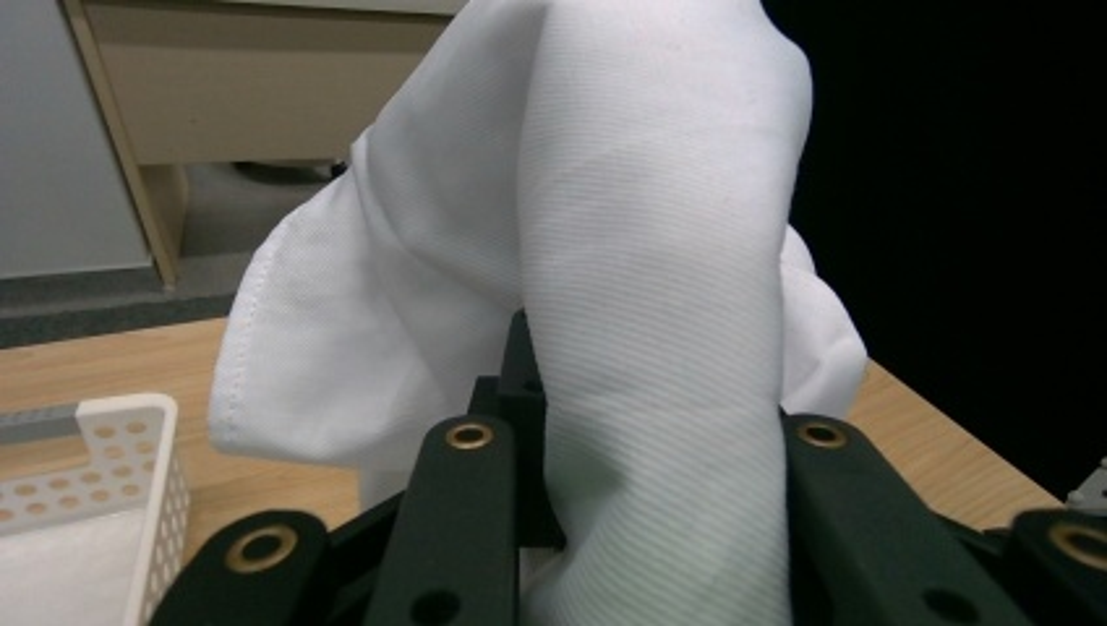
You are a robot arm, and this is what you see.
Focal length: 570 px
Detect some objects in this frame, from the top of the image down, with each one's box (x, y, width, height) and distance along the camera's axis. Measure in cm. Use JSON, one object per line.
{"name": "beige wooden desk", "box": [63, 0, 397, 287], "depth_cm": 122.6}
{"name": "beige wooden desk", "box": [0, 321, 1060, 237], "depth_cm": 42.9}
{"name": "white plastic basket", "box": [0, 394, 188, 232], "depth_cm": 31.3}

